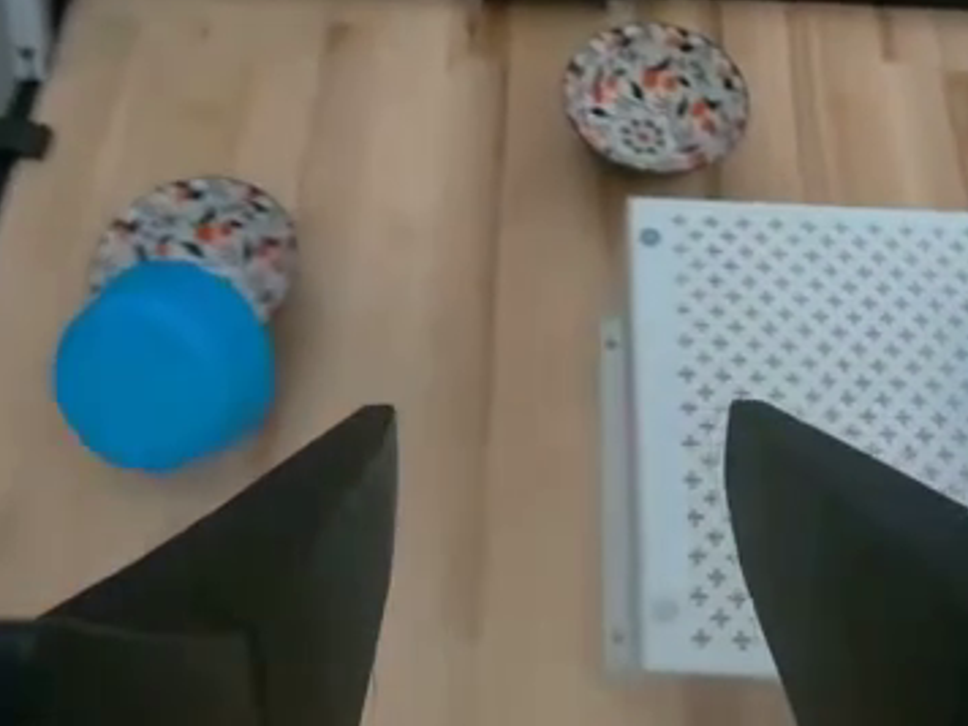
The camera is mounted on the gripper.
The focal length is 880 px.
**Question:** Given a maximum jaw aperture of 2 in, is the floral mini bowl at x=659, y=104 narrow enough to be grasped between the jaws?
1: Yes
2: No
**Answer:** 2

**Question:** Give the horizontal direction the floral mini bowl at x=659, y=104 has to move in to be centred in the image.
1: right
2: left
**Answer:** 2

